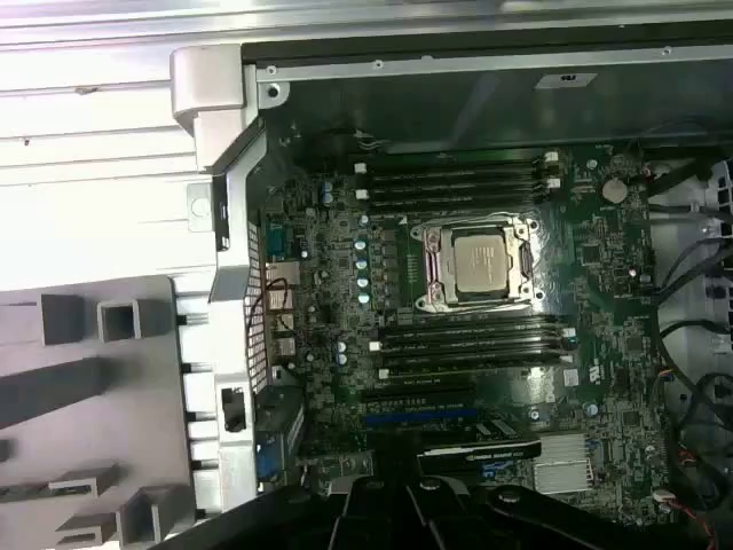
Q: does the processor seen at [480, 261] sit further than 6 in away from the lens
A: Yes.
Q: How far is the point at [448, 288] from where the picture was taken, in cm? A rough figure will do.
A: About 35 cm.
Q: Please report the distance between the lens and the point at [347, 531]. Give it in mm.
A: About 90 mm.
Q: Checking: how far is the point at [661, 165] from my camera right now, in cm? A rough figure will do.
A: About 37 cm.
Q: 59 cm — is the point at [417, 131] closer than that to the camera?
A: Yes.
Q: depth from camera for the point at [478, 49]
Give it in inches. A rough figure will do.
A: About 9 in.
